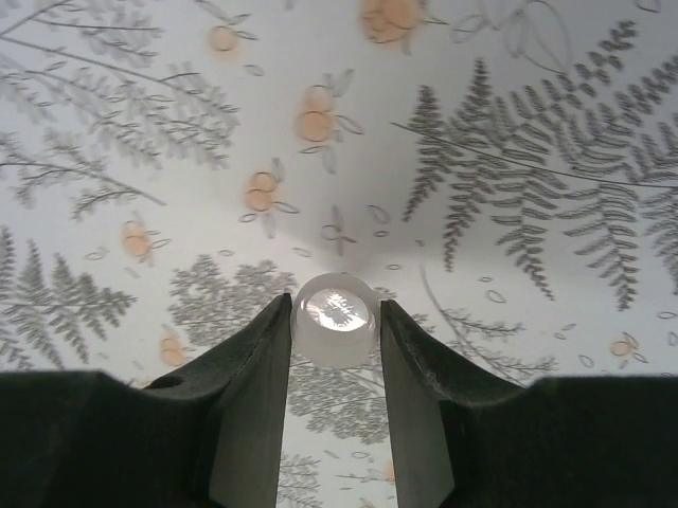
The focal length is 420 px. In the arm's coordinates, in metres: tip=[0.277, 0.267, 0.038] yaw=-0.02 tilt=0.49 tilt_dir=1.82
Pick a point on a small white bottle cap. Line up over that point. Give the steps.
Small white bottle cap: at (335, 309)
Going straight down, the gripper lands at: (336, 305)
Gap right in the picture ~ 0.000 m
Gap up in the picture ~ 0.002 m
Picture right, in the arm's axes = (cos(yaw), sin(yaw)) = (cos(-0.02), sin(-0.02)) = (1.000, -0.020)
Picture up, in the arm's axes = (-sin(yaw), cos(yaw)) = (0.020, 1.000)
Move = gap right * picture right + gap up * picture up = 0.000 * (1.000, -0.020) + 0.002 * (0.020, 1.000) = (0.000, 0.002) m
New position = tip + move = (0.277, 0.267) + (0.000, 0.002) = (0.277, 0.269) m
Distance to move = sqrt(0.000**2 + 0.002**2) = 0.002 m
Lined up before moving (within 0.02 m)? 0.002 < 0.02, so yes
